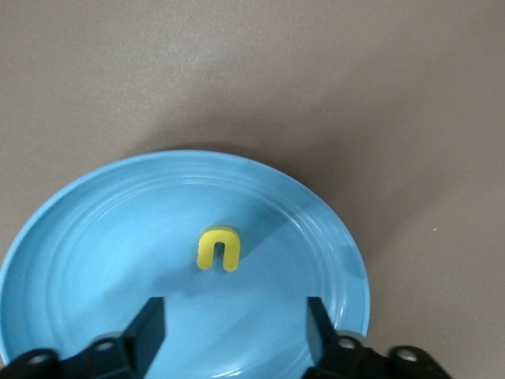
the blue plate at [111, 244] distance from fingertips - 3 in.
